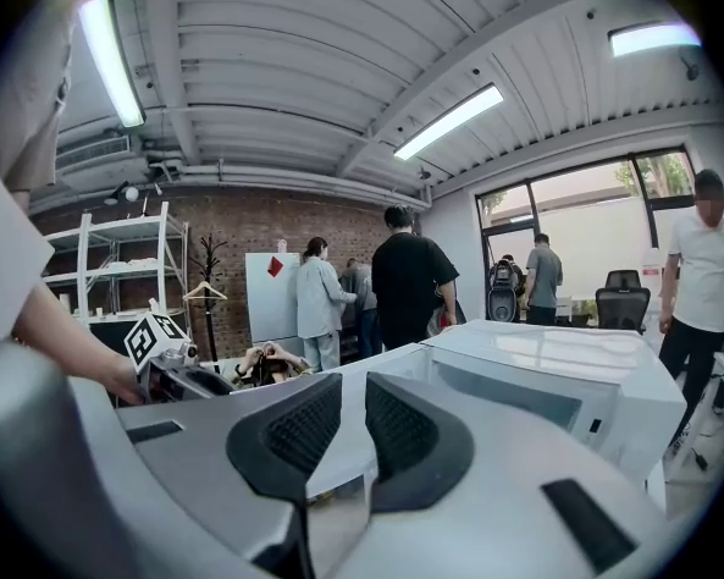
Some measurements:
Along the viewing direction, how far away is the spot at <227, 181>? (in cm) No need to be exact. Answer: 174cm.
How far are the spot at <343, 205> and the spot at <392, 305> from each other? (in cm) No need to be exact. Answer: 222cm.
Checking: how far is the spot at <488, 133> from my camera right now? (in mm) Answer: 1634mm.
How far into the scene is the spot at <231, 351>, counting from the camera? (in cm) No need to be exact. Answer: 202cm.
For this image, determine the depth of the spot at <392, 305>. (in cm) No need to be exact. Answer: 123cm.
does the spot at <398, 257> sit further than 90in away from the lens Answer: No.
